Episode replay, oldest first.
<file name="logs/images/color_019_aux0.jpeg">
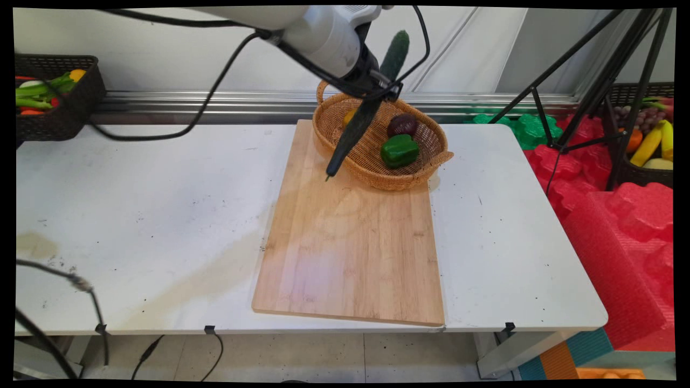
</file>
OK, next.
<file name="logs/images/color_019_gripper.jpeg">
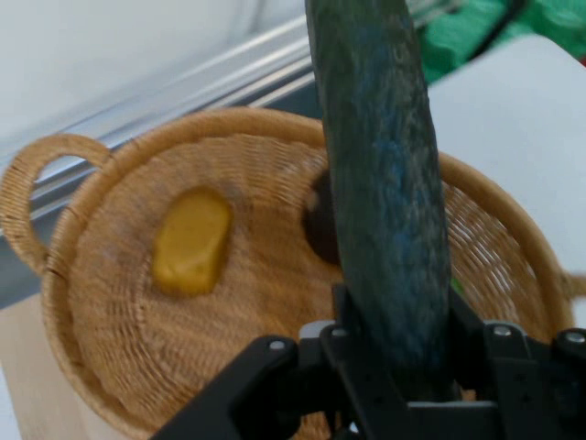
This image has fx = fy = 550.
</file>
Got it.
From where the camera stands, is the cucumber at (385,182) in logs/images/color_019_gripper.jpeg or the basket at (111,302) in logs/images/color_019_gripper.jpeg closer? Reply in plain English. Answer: Weighing the cucumber at (385,182) in logs/images/color_019_gripper.jpeg against the basket at (111,302) in logs/images/color_019_gripper.jpeg for camera distance, the nearer is the cucumber.
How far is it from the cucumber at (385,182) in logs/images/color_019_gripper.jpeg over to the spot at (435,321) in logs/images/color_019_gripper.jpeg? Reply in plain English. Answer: In the real scene, the cucumber at (385,182) in logs/images/color_019_gripper.jpeg and the spot at (435,321) in logs/images/color_019_gripper.jpeg are separated by 40 mm, point to point.
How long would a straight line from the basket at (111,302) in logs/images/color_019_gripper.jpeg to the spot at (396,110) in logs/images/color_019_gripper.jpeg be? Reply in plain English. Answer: A straight line from the basket at (111,302) in logs/images/color_019_gripper.jpeg to the spot at (396,110) in logs/images/color_019_gripper.jpeg would be 330 mm long.
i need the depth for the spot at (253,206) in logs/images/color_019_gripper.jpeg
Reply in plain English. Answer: The spot at (253,206) in logs/images/color_019_gripper.jpeg is at a depth of 464 mm.
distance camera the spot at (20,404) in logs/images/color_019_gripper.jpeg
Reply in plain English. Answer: Along the camera's viewing axis, the spot at (20,404) in logs/images/color_019_gripper.jpeg is 409 mm out.
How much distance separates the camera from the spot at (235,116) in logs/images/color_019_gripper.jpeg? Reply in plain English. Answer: The camera is separated from the spot at (235,116) in logs/images/color_019_gripper.jpeg by 437 mm.
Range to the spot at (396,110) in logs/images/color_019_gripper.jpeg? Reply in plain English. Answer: From the lens, the spot at (396,110) in logs/images/color_019_gripper.jpeg is about 143 mm away.
